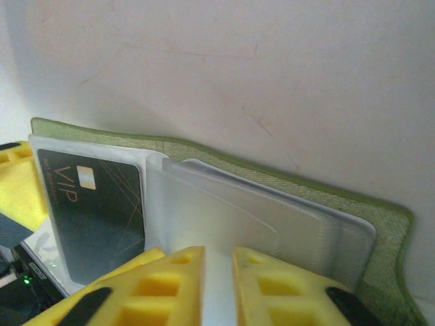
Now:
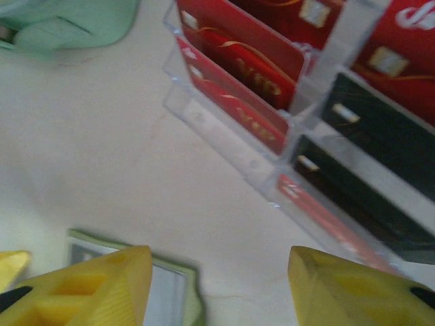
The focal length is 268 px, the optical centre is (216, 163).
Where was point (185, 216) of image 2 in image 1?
[370, 22]
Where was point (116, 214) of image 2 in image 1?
[146, 69]
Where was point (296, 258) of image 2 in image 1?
on the gripper
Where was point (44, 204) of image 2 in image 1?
[41, 76]
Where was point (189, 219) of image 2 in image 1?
[390, 30]
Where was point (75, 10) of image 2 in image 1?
out of view
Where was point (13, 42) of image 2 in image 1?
out of view
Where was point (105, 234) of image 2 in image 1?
[131, 120]
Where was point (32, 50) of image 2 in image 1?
out of view
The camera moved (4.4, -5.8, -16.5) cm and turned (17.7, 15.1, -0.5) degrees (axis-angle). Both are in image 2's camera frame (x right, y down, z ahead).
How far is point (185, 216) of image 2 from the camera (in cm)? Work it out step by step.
In image 1: (370, 22)
Lens distortion: small
With the camera's turn undone = (370, 22) rotated by (-17.7, -15.1, 0.5) degrees = (277, 125)
Shift in x = 277 − 185 = 92 px
Pixels from centre = 277 − 216 = 61 px
Depth = (focal length × move right − pixels from centre × move ahead) / shift = (268 × 4.4 − 61 × (-16.5)) / 92 = (1179.2 − (-1006.5)) / 92 = 2185.7 / 92 = 23.8 cm
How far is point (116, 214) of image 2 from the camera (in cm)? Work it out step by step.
In image 1: (146, 69)
Lens distortion: small
With the camera's turn undone = (146, 69) rotated by (-17.7, -15.1, 0.5) degrees = (70, 150)
Shift in y = 150 − 214 = -64 px
Pixels from centre = 150 − 163 = -13 px
Depth = (focal length × move down − pixels from centre × move ahead) / shift = (268 × (-5.8) − (-13) × (-16.5)) / (-64) = (-1554.4 − 214.5) / (-64) = -1768.9 / (-64) = 27.6 cm
